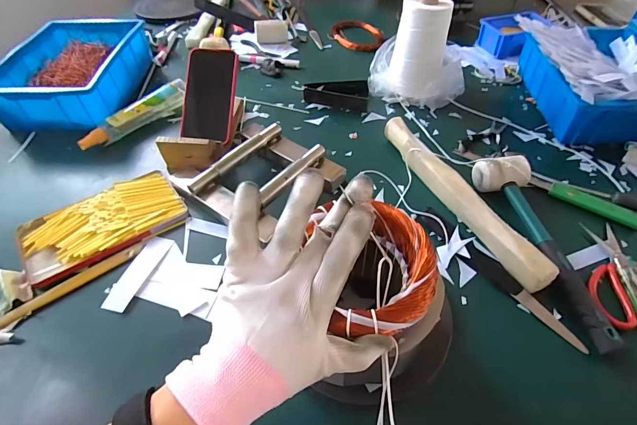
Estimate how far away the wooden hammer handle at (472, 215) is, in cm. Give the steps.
Edges: (387, 123), (548, 285)
True size parallel to the image plane ≈ 32.9 cm
Size in the image = √((548 − 387)² + (285 − 123)²) = 228 px
Focal length ≈ 360 px
Depth = focal length × true size ÷ size in the image = 360 × 32.9 ÷ 228 = 51.9 cm
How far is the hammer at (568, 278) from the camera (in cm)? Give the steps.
Edges: (481, 159), (622, 347)
True size parallel to the image plane ≈ 30.0 cm
Size in the image = √((622 − 481)² + (347 − 159)²) = 235 px
Depth = focal length × true size ÷ size in the image = 360 × 30.0 ÷ 235 = 46.0 cm
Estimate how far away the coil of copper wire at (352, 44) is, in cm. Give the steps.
Edges: (330, 32), (384, 40)
True size parallel to the image plane ≈ 13.6 cm
Size in the image = √((384 − 330)² + (40 − 32)²) = 55 px
Depth = focal length × true size ÷ size in the image = 360 × 13.6 ÷ 55 = 89.0 cm
